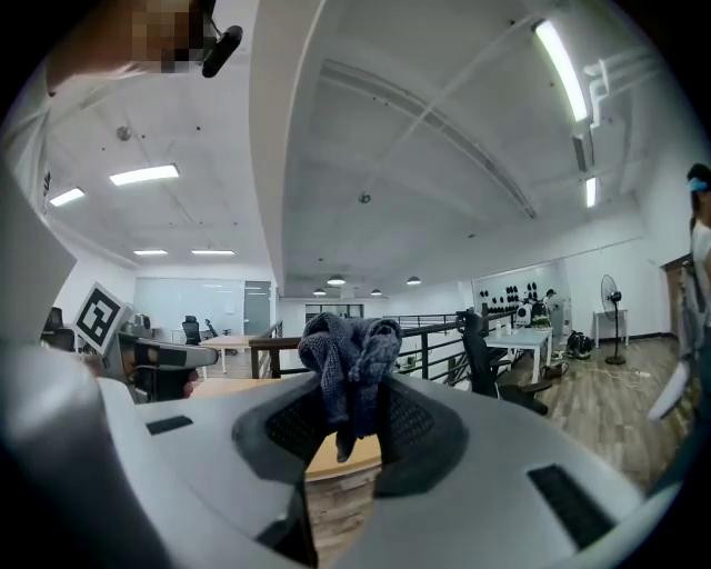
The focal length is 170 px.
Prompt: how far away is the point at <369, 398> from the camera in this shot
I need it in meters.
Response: That's 0.08 m.

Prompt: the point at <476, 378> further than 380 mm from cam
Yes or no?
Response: yes

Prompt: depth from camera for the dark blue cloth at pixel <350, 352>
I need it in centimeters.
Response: 9 cm or so.

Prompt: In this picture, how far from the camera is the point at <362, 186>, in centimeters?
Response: It's about 264 cm away.

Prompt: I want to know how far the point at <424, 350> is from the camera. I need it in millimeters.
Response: Close to 1573 mm.

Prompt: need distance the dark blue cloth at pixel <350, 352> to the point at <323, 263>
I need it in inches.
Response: That's roughly 211 in.

